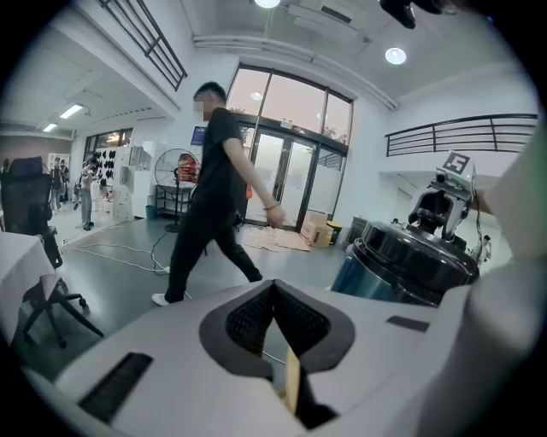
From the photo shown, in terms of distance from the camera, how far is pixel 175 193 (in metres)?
2.214

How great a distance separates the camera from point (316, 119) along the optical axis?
291.9 cm

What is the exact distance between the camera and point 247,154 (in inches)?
115.15

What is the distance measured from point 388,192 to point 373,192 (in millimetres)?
808

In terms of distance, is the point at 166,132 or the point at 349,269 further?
the point at 166,132

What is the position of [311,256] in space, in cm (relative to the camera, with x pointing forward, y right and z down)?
(227.7, 72.5, 72.1)

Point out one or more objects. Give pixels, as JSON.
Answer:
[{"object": "cooker", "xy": [411, 255]}]

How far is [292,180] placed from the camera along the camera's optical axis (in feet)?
10.593

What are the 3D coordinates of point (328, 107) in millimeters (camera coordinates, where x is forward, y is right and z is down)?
(2874, 1626, -3186)

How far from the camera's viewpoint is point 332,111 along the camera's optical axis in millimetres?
2910

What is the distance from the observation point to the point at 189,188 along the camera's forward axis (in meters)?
2.535

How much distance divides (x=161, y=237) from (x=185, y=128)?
2.473 m

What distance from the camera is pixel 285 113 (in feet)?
9.173

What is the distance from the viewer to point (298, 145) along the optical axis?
302.6 centimetres

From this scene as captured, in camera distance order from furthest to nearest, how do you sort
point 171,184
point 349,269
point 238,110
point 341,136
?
1. point 341,136
2. point 238,110
3. point 171,184
4. point 349,269

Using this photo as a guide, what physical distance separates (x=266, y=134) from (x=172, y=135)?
7.485 feet

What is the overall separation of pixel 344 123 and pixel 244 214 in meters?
3.971
